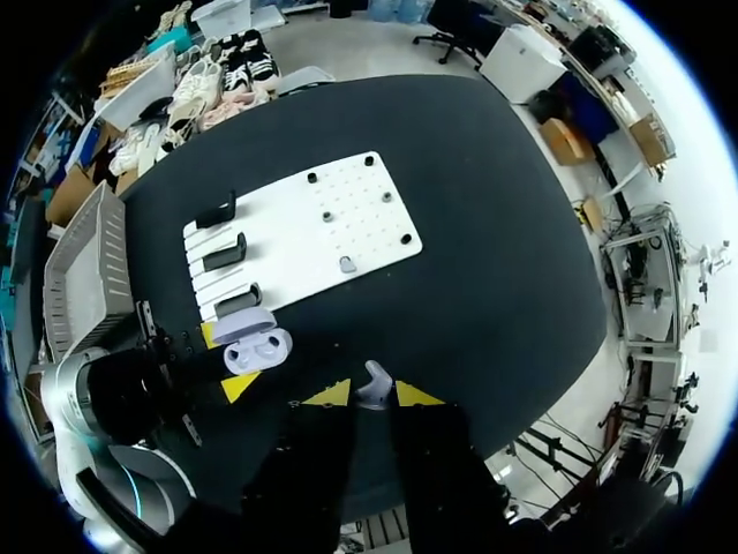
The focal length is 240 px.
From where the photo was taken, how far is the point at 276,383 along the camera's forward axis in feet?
0.886

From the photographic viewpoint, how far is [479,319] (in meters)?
0.314

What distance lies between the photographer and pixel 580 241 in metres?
0.365

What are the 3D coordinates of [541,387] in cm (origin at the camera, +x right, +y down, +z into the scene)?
(28.9, 16.8, 32.4)

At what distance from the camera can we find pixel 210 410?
0.824ft

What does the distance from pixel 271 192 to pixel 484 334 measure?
0.348 meters

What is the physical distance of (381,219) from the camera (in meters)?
0.297

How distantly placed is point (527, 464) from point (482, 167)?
1760mm

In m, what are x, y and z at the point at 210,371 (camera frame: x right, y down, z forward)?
(-0.123, 0.061, 0.146)

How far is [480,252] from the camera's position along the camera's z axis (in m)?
0.322

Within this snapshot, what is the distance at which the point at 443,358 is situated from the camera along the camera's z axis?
302 mm

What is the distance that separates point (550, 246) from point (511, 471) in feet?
5.157

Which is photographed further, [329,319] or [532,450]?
[532,450]

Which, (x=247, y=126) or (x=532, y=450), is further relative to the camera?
(x=532, y=450)

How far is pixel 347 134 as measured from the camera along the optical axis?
311mm

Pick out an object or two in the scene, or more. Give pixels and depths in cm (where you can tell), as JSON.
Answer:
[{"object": "white board", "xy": [345, 195], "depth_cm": 29.3}, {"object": "small lavender earbud", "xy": [375, 384]}, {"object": "open case", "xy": [254, 343], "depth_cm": 14.7}, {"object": "black stands", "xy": [227, 249], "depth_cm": 24.6}]

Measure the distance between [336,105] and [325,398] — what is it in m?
0.417
